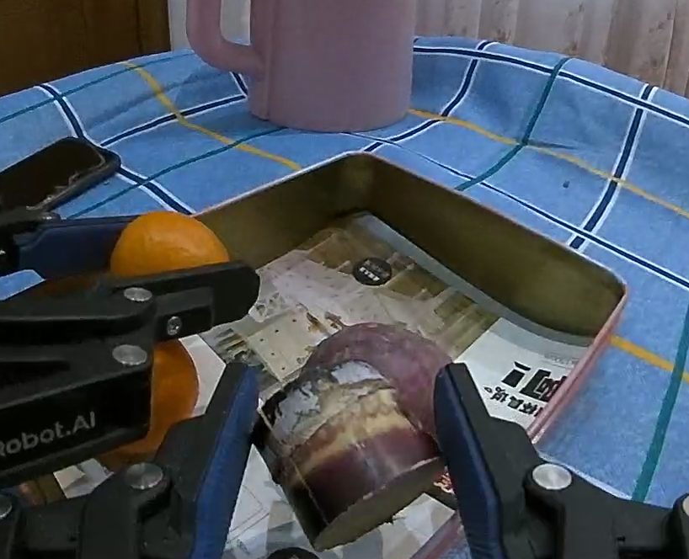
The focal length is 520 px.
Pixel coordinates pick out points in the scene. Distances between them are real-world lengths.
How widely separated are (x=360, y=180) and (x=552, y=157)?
17.7cm

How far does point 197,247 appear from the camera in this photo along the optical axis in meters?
0.15

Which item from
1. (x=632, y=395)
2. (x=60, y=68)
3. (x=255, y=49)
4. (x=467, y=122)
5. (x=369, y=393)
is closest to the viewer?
(x=369, y=393)

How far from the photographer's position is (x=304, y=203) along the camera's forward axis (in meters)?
0.24

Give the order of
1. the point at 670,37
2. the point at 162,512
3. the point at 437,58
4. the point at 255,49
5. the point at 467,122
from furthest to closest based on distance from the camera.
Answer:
1. the point at 670,37
2. the point at 437,58
3. the point at 467,122
4. the point at 255,49
5. the point at 162,512

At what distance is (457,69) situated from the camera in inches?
16.76

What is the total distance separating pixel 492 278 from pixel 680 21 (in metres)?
1.37

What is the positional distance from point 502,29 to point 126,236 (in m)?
1.11

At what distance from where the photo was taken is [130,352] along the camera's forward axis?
91 millimetres

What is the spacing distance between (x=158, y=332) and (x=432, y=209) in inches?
5.92

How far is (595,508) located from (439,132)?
1.141 ft

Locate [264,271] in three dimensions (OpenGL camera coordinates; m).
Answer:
(-0.038, 0.004, -0.243)

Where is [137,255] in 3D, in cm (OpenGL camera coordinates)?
(-6.2, 0.7, -14.7)

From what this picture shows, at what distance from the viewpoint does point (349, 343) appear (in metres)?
0.14

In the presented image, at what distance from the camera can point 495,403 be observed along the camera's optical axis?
7.29 inches

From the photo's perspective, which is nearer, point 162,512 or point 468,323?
point 162,512

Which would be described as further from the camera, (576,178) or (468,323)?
(576,178)

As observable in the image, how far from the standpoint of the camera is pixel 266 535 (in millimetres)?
143

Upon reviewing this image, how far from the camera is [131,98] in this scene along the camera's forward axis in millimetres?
382

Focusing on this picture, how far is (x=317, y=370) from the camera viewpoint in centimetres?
10.6

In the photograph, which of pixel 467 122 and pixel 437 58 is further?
pixel 437 58

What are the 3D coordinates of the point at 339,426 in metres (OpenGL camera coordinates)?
(-0.001, -0.028, -0.097)

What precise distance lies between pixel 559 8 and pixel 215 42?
1.01 meters
